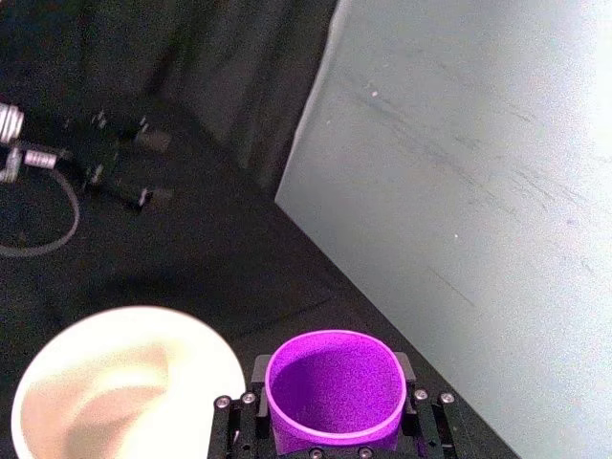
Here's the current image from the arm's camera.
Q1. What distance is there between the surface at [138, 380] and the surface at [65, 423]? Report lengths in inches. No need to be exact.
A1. 2

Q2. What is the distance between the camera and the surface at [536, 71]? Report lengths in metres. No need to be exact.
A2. 0.59

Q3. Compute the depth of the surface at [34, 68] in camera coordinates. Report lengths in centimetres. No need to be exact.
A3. 67

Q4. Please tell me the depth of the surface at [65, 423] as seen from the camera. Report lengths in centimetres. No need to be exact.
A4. 25

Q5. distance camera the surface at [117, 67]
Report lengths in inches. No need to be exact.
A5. 29

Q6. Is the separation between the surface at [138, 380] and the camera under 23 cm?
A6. no

